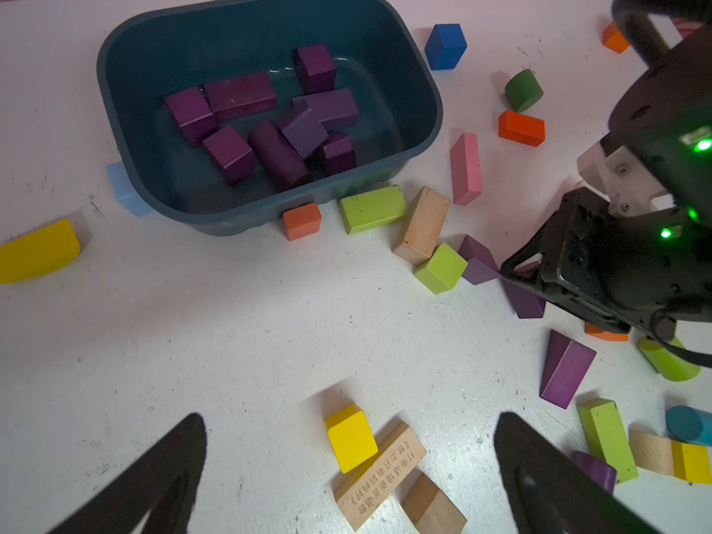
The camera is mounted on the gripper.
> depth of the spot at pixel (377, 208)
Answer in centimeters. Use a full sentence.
Seen from the camera, the spot at pixel (377, 208) lies at a depth of 27.2 centimetres.
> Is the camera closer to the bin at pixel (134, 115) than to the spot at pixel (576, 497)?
no
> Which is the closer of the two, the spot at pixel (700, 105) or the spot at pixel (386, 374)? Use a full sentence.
Between the spot at pixel (700, 105) and the spot at pixel (386, 374), the one more in the foreground is the spot at pixel (700, 105).
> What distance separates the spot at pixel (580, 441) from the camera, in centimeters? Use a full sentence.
Measured from the camera, the spot at pixel (580, 441) is 28.1 centimetres away.
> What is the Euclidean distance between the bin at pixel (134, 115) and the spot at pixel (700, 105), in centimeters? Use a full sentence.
The segment joining the bin at pixel (134, 115) and the spot at pixel (700, 105) has a length of 32.0 centimetres.
